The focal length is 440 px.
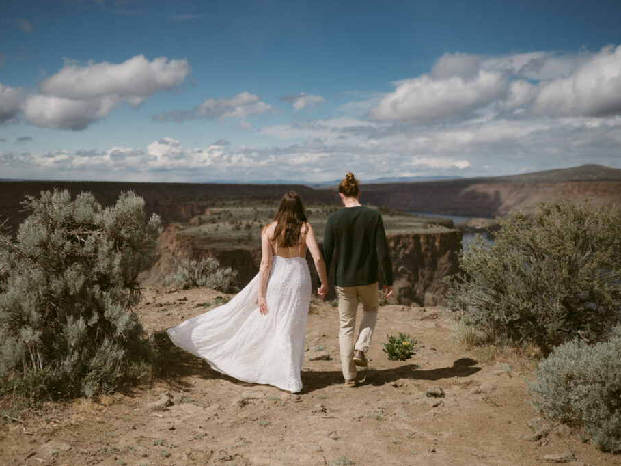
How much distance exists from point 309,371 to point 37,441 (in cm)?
282

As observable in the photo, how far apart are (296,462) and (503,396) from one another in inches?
90.4

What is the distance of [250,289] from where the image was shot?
4756mm

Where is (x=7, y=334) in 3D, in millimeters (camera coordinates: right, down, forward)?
(-2781, 931, 4030)

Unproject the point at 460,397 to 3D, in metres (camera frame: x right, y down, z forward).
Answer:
(1.49, 1.63, 4.35)

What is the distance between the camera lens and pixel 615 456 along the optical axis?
319 centimetres

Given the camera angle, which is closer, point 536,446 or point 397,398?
point 536,446

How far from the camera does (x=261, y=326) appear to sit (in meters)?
4.64

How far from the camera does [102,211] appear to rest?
4810 mm

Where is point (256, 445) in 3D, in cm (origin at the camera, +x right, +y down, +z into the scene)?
(-42, 167, 344)

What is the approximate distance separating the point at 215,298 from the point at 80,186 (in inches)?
1593

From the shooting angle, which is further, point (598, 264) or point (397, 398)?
point (598, 264)

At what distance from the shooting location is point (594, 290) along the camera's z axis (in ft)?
17.5

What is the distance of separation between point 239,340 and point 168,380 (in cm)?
84

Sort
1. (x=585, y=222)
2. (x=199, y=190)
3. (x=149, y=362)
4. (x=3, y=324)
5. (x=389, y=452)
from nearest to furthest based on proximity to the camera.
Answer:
(x=389, y=452)
(x=3, y=324)
(x=149, y=362)
(x=585, y=222)
(x=199, y=190)

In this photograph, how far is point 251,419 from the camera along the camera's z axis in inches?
155

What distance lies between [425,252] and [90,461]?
19003 mm

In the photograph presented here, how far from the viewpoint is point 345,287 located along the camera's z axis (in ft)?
14.3

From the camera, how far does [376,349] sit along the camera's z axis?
6254 millimetres

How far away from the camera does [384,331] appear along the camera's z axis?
290 inches

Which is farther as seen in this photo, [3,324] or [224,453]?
[3,324]

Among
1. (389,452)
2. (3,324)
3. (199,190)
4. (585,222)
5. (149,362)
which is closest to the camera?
(389,452)

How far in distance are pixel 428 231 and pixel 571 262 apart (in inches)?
639
